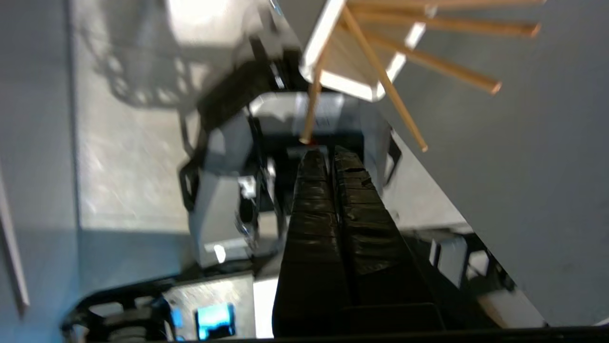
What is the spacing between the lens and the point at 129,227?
1.080 meters

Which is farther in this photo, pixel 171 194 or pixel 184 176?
pixel 171 194

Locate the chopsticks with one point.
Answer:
(380, 76)

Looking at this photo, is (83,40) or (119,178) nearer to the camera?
(83,40)

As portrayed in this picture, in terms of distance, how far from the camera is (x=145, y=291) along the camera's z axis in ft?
1.285

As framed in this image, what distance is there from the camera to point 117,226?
3.497 feet

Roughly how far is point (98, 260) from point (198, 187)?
0.705m

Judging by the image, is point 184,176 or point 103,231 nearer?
point 184,176

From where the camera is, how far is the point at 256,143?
0.650m

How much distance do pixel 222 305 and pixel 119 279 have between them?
3.502 feet

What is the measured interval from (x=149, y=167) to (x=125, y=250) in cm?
41.1

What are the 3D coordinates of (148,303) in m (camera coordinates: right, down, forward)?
(-0.194, 0.161, 0.391)

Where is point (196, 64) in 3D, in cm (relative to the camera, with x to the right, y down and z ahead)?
(-25.5, -27.2, 74.7)

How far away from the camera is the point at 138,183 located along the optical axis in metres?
0.970

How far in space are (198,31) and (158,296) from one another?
568 mm

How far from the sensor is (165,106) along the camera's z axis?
81.1 centimetres

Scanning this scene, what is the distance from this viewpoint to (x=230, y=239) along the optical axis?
2.835ft

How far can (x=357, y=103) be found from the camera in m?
0.667
